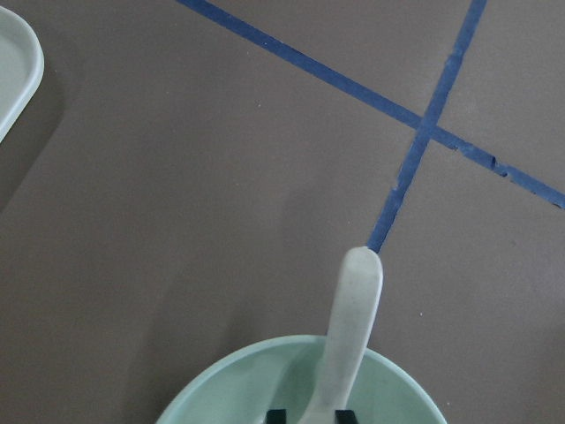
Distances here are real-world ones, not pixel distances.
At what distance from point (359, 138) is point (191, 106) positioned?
0.10 metres

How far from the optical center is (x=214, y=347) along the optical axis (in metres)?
0.22

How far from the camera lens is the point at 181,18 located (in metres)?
0.25

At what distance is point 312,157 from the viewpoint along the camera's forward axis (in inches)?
9.67

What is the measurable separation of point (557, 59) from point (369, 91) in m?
0.14

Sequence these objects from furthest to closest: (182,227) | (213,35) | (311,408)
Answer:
(213,35) > (182,227) > (311,408)

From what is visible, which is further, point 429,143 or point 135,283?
point 429,143

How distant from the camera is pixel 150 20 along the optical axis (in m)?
0.25

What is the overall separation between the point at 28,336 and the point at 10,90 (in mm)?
135

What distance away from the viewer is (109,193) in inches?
8.89

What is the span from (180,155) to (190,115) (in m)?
0.03

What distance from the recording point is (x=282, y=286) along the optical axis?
0.23 meters

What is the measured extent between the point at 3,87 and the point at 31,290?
0.11m

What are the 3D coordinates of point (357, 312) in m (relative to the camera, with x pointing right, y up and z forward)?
(0.037, -0.048, 0.203)

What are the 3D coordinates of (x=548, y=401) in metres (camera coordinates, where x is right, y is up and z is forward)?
(0.154, -0.108, 0.236)

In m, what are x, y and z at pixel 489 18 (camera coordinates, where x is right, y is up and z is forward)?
(0.143, 0.136, 0.282)

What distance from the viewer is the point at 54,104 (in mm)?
231

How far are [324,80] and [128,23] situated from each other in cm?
12.3

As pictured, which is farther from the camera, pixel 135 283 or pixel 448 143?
pixel 448 143

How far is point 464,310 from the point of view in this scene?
0.24 metres

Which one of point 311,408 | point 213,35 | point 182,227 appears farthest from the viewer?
point 213,35

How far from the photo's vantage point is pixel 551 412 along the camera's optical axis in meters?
0.23

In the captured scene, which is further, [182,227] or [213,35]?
[213,35]
